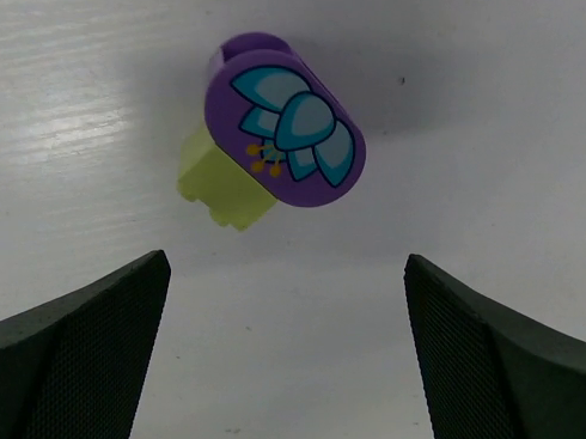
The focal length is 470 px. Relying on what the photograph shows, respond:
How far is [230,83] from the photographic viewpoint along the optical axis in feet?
0.474

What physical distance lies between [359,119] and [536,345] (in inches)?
5.07

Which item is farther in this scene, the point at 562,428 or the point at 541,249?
the point at 541,249

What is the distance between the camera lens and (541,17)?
179 mm

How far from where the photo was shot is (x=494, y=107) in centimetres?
19.7

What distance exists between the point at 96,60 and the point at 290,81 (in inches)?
2.82

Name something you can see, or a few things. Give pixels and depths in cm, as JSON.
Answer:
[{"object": "lime brick", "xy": [221, 184], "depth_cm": 16.4}, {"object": "purple lego", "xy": [285, 140], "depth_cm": 15.6}]

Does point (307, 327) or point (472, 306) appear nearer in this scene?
point (472, 306)

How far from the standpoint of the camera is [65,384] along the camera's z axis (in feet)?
0.290

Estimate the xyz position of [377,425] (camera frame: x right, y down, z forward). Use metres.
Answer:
(0.055, 0.133, 0.305)

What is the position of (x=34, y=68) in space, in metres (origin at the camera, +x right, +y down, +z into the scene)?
(-0.090, -0.053, 0.162)

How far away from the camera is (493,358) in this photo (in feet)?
0.268

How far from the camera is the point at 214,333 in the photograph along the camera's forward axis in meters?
0.241

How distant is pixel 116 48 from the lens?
16.3 cm

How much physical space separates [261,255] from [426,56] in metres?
0.112

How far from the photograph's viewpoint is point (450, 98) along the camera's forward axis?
192mm

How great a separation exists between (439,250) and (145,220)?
0.465 feet

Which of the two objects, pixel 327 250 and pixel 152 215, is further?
pixel 327 250
